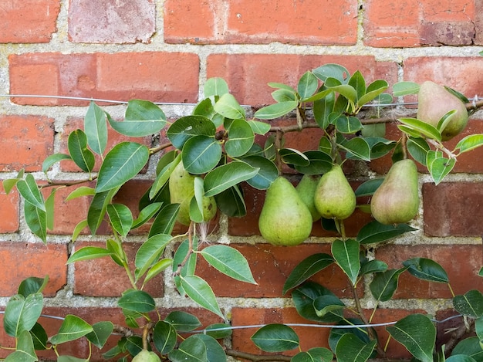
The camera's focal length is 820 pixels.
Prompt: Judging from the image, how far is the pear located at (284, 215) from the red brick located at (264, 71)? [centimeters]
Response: 20.3 cm

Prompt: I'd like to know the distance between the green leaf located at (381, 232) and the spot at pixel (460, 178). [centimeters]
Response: 12.2 cm

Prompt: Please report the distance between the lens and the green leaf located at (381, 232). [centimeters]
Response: 92.5 cm

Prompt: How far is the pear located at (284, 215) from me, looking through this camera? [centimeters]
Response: 85.7 cm

